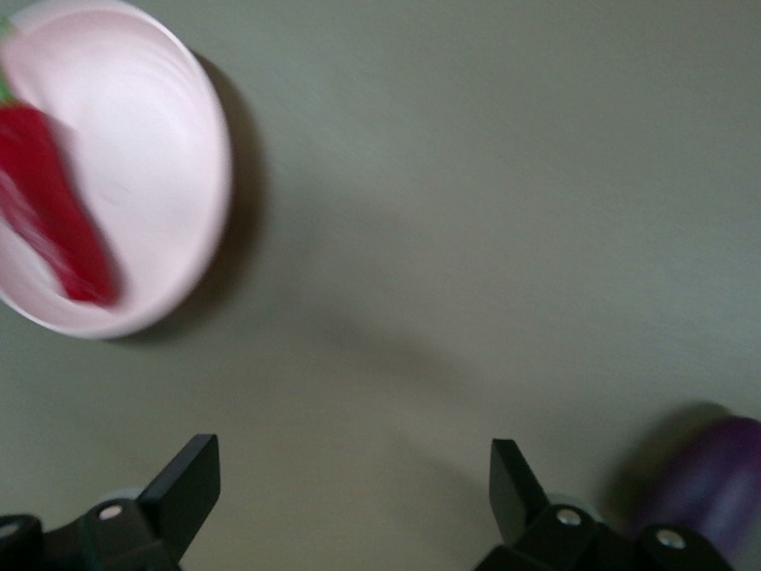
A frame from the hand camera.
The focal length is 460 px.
Question: With 12 o'clock as straight ahead, which is closer to the direction of the round shallow pale pink plate at (131, 101) for a viewer at the camera looking where it looks: 3 o'clock or 9 o'clock?
a) 3 o'clock b) 9 o'clock
Answer: b

Question: Which thirds line would the chili pepper at (41, 207) have to cross the centre of the frame to reach: left or right?
a) right b) left
Answer: a

